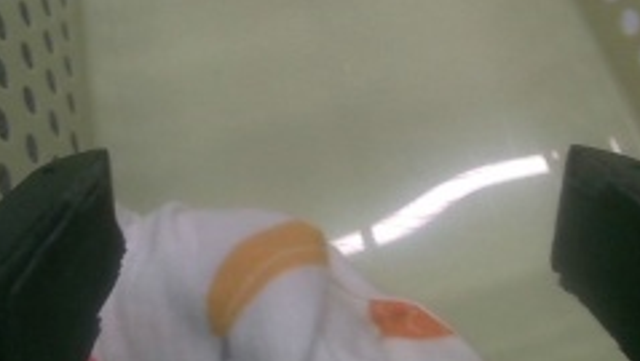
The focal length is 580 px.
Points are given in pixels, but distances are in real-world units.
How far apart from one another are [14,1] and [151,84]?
0.216 ft

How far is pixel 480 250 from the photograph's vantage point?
0.201 m

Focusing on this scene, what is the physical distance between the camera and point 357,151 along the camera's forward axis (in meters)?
0.212

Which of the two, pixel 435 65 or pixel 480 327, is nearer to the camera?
pixel 480 327

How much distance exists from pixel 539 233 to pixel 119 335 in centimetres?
14.1

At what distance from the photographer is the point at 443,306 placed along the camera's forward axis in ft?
0.642

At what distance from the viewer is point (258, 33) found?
0.742 ft

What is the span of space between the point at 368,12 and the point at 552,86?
7.5cm

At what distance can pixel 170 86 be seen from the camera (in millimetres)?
218

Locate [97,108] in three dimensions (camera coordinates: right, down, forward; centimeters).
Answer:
(-8.4, -2.7, 21.3)

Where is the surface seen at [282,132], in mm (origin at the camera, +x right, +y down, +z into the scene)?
(-14, -18, 213)

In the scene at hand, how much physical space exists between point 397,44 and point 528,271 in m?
0.095

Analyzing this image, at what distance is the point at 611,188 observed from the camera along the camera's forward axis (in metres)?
0.084

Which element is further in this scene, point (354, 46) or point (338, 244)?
point (354, 46)

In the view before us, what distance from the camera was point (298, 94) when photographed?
8.59 inches

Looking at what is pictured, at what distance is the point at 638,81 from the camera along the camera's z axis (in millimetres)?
208

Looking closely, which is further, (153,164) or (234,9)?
(234,9)

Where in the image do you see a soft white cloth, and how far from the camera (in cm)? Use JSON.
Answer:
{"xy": [287, 356], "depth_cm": 11.6}
